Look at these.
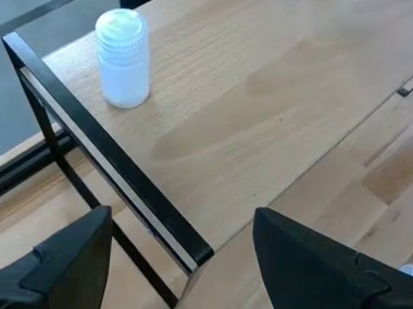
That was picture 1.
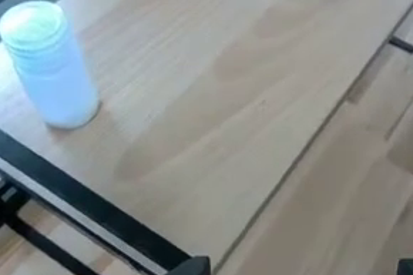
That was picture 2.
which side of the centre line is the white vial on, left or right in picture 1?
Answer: left
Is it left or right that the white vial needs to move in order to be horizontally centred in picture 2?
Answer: right
